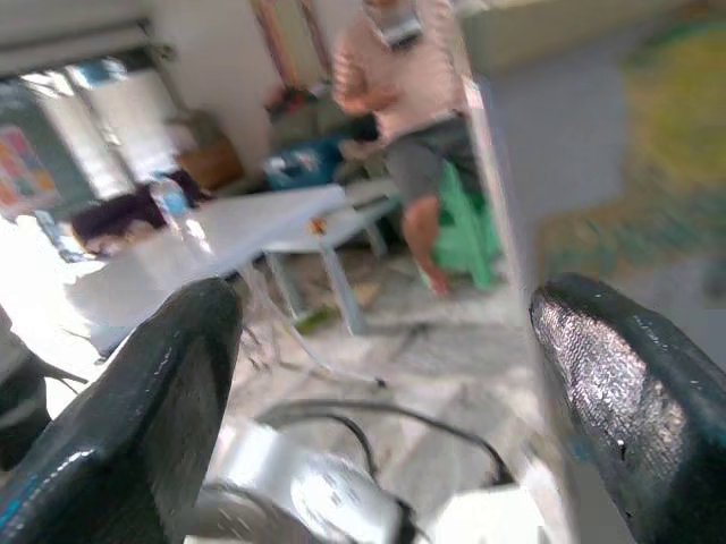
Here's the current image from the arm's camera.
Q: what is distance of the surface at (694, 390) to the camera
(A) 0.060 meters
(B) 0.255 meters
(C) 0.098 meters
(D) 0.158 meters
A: (A) 0.060 meters
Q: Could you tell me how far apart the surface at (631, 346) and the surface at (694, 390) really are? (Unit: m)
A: 0.011 meters.
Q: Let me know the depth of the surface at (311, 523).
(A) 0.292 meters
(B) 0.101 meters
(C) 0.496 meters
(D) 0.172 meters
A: (A) 0.292 meters
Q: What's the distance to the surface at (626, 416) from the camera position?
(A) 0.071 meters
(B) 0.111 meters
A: (A) 0.071 meters
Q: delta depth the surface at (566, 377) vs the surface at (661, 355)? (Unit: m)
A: 0.022 meters.
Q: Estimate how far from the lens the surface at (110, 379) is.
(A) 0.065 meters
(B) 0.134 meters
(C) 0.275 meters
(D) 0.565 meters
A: (A) 0.065 meters
